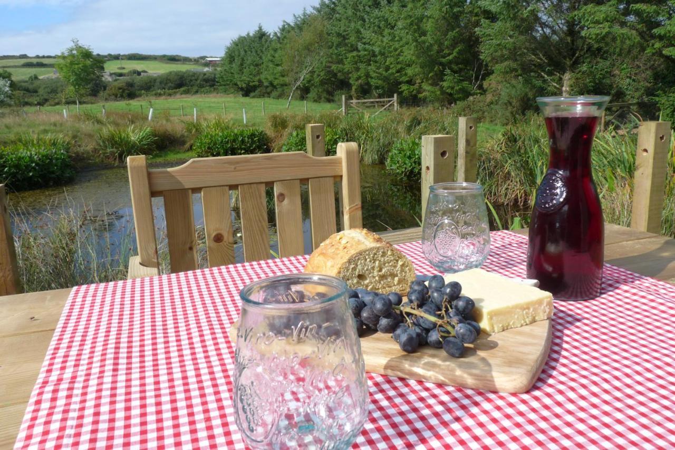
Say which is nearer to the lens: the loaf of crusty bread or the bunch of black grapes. The bunch of black grapes.
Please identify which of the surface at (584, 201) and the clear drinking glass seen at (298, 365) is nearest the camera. The clear drinking glass seen at (298, 365).
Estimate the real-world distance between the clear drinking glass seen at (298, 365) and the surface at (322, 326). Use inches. 1.3 inches.
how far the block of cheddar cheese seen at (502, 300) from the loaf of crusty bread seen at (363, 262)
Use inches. 6.4 inches.
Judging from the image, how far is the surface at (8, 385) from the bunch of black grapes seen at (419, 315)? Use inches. 14.7 inches.
